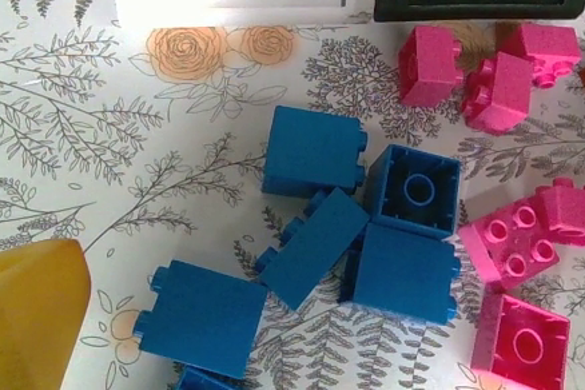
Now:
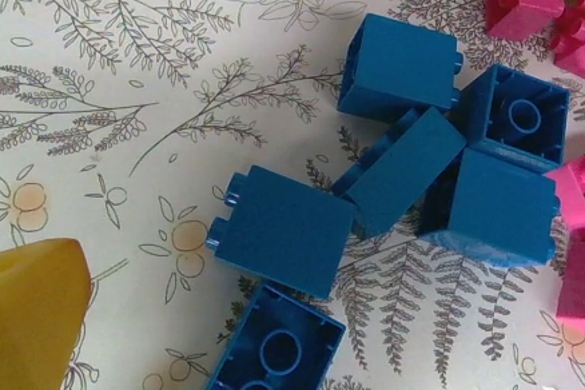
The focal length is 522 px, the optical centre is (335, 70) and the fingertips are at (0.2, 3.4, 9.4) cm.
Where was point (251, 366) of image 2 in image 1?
out of view
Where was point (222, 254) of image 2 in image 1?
[146, 346]
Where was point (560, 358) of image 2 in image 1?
out of view
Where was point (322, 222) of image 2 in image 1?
[236, 307]
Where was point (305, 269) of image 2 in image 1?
[221, 353]
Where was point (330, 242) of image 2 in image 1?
[244, 325]
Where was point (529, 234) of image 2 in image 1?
[428, 299]
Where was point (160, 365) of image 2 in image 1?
out of view
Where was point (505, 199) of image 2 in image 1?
[406, 268]
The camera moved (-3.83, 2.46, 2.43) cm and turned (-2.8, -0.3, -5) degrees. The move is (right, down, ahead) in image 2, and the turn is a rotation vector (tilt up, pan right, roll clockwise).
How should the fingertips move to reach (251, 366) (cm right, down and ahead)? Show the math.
Same point in image 1: out of view, so can't triangulate
Depth ≈ 16.3 cm
Right of the camera = (x - centre x) * depth / focal length = (251 - 335) * 16.3 / 522 = -2.6 cm
Down from the camera = (y - centre y) * depth / focal length = (366 - 70) * 16.3 / 522 = 9.2 cm
Offset = (right, down, depth) - fingertips = (-2.6, 9.2, 16.3) - (0.2, 3.4, 9.4) = (-2.8, 5.8, 6.9) cm
Would the fingertips close on that exact spot? no
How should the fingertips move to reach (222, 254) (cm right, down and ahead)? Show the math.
Same point in image 1: (146, 346)
Lens distortion: small
With the camera's turn undone = (146, 346) rotated by (2.8, 0.3, 5) degrees = (132, 297)
Disparity in x = 132 - 222 = -90 px
Pixels from centre = 132 - 335 = -203 px
Depth = (focal length * move right - pixels from centre * move ahead) / disparity = (522 * (-3.83) - (-203) * 2.43) / (-90) = (-1999.26 - (-493.29)) / (-90) = -1505.97 / (-90) = 16.7 cm
Right of the camera = (x - centre x) * depth / focal length = (222 - 335) * 16.7 / 522 = -3.6 cm
Down from the camera = (y - centre y) * depth / focal length = (254 - 70) * 16.7 / 522 = 5.9 cm
Offset = (right, down, depth) - fingertips = (-3.6, 5.9, 16.7) - (0.2, 3.4, 9.4) = (-3.8, 2.5, 7.3) cm
Would the fingertips close on that exact spot? no
